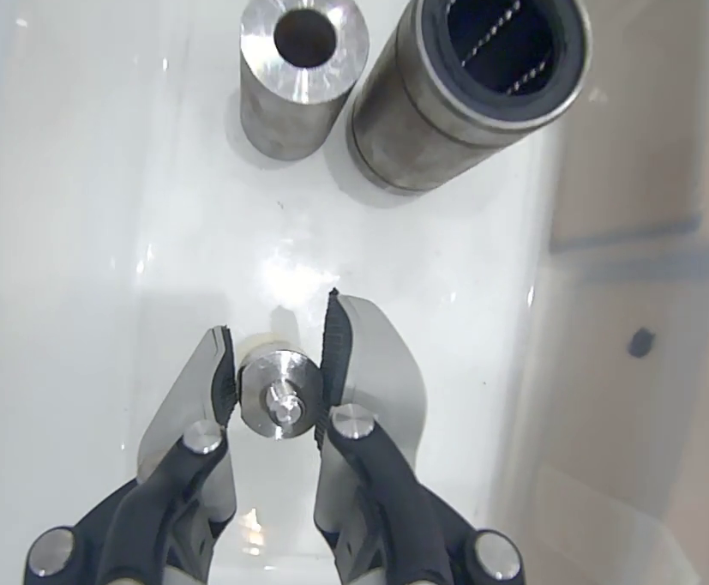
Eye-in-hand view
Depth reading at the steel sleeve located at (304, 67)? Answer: 13.4 centimetres
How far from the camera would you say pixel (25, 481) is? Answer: 14.0 centimetres
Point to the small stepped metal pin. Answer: (281, 407)
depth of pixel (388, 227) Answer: 18.2 centimetres
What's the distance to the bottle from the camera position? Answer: No bottle in view, so I can't say.
